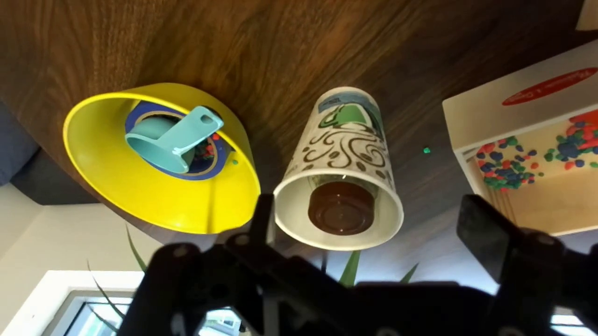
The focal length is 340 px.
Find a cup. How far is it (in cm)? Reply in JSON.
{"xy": [348, 142], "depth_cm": 22.6}
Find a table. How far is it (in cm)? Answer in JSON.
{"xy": [285, 42], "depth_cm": 26.8}
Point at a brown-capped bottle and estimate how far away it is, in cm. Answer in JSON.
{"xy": [342, 208], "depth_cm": 22.0}
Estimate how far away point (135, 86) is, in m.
0.323
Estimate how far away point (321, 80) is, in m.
0.287
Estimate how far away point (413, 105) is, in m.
0.290
